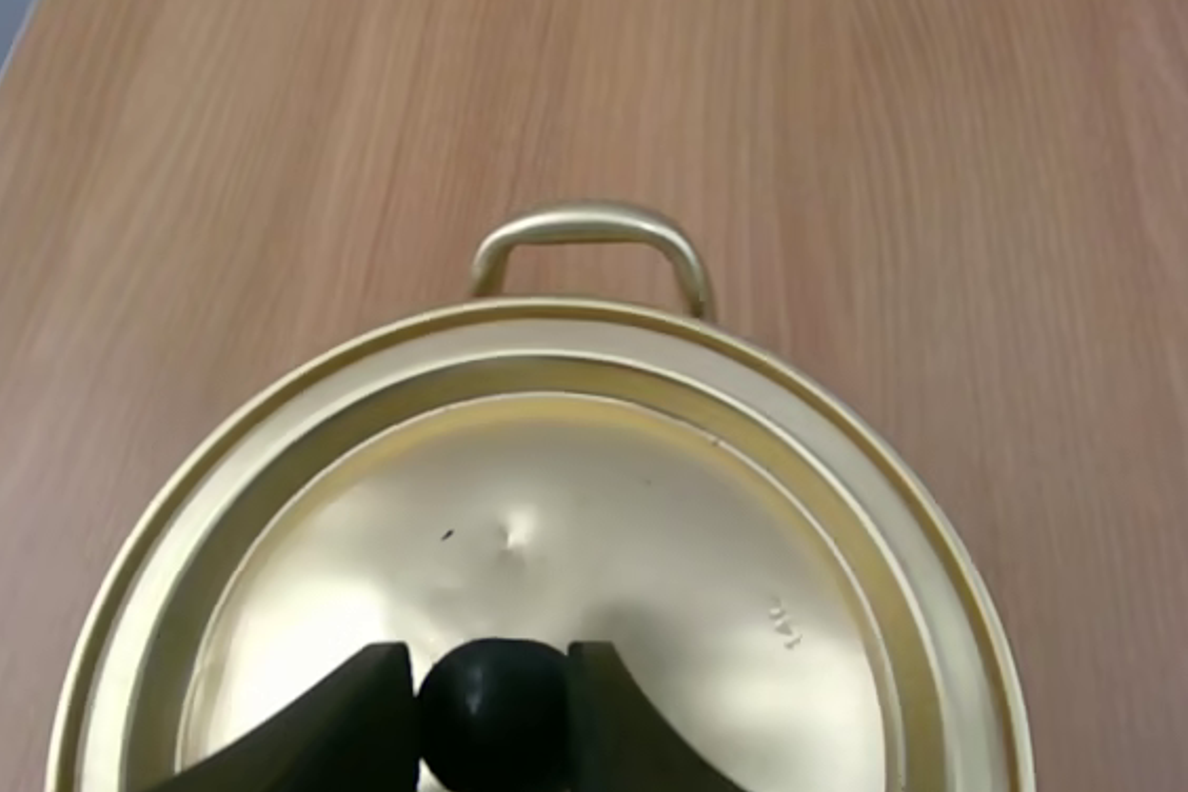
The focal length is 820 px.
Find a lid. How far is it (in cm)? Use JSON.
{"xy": [561, 470], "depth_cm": 16.0}
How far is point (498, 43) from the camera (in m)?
0.309
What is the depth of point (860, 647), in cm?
14.3
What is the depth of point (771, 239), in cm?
26.9
